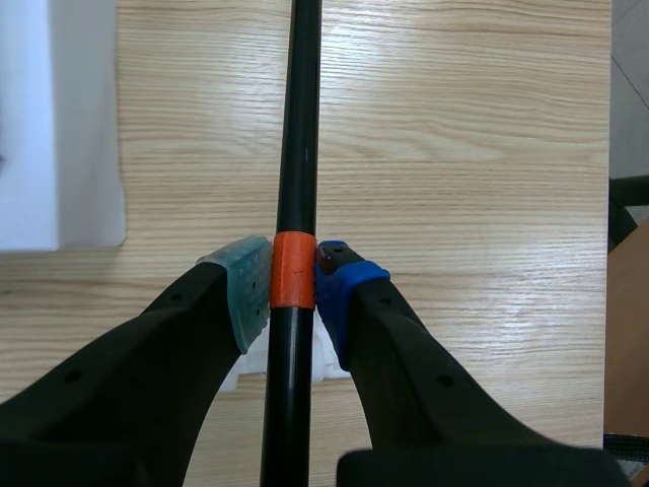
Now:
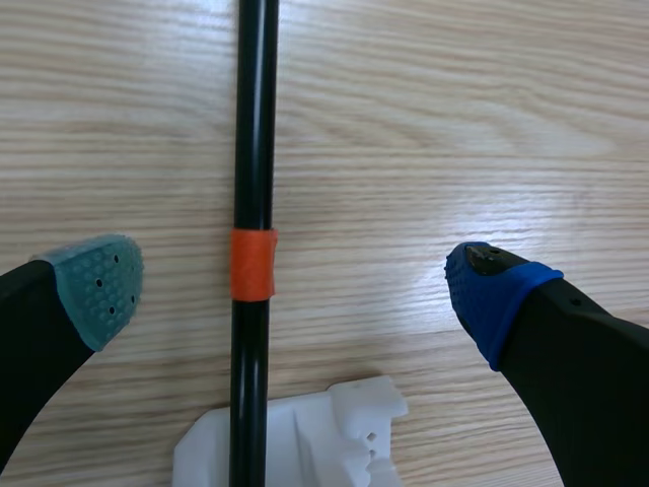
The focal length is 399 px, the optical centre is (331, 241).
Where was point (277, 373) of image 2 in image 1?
hidden
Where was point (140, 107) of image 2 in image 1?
[212, 140]
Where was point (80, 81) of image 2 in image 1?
[185, 129]
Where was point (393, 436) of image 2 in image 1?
hidden
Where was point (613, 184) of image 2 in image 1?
[506, 178]
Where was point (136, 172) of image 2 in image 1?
[209, 173]
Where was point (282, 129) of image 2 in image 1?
hidden
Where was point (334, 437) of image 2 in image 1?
[313, 321]
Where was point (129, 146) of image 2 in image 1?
[206, 160]
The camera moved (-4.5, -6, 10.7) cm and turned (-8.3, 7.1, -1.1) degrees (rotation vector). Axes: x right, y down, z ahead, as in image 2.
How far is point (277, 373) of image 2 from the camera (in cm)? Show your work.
In image 1: hidden, so can't triangulate
Depth by eye ≈ 16.0 cm
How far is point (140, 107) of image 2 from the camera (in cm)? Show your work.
In image 1: (212, 140)
Lens distortion: small
Without the rotation = (212, 140) rotated by (8.3, -7.1, 1.1) degrees = (151, 66)
Shift in y = 66 - 107 = -41 px
Pixels from centre = 66 - 241 = -175 px
Depth = (focal length · move down - pixels from centre · move ahead) / shift = (399 · (-6) - (-175) · 10.7) / (-41) = (-2394 - (-1872.5)) / (-41) = -521.5 / (-41) = 12.7 cm
